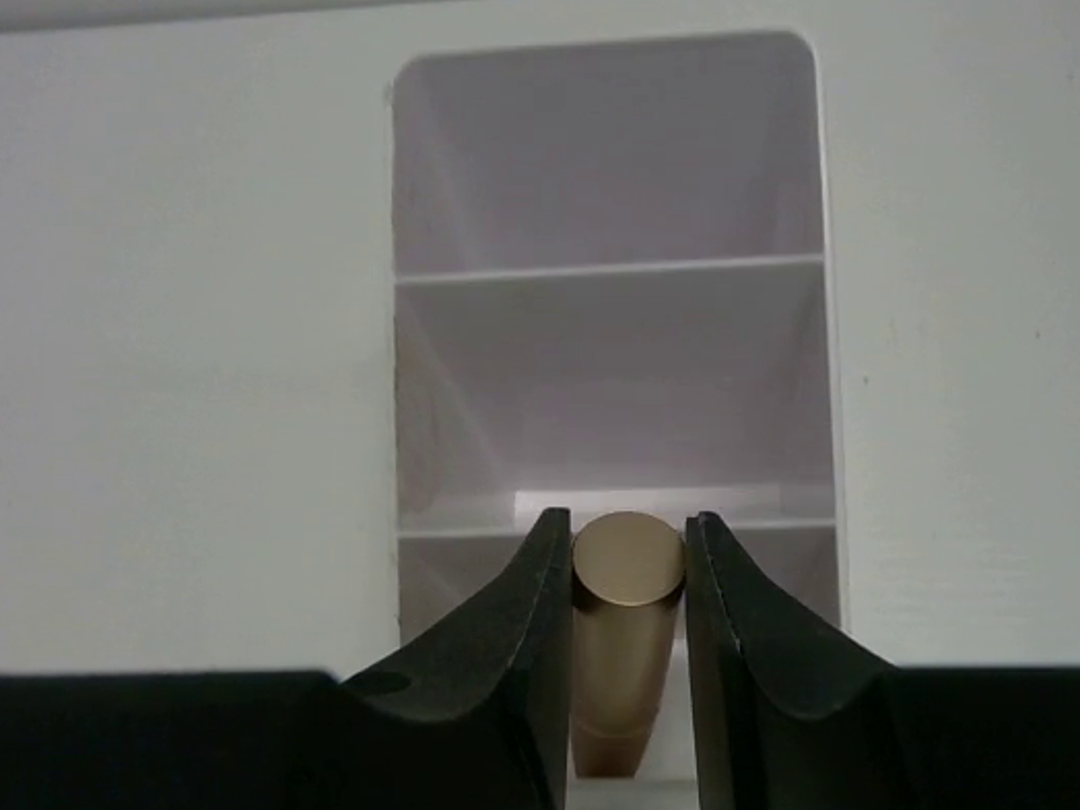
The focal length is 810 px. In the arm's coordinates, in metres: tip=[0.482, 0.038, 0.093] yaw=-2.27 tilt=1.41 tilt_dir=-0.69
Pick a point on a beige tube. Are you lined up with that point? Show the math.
Beige tube: pixel (629, 561)
Where the gripper would land if lowered straight down: (632, 535)
Gap right in the picture: about 0.002 m
Gap up in the picture: about -0.012 m
Picture right, in the arm's axes = (cos(yaw), sin(yaw)) = (cos(-2.27), sin(-2.27)) = (-0.644, -0.765)
Picture up, in the arm's axes = (-sin(yaw), cos(yaw)) = (0.765, -0.644)
Move = gap right * picture right + gap up * picture up = 0.002 * (-0.644, -0.765) + (-0.012) * (0.765, -0.644) = (-0.010, 0.006) m
Goal = tip + move = (0.482, 0.038) + (-0.010, 0.006) = (0.472, 0.044) m
Distance to move = sqrt((-0.010)^2 + 0.006^2) = 0.012 m
Lined up (within 0.02 m)? 0.012 < 0.02, so yes
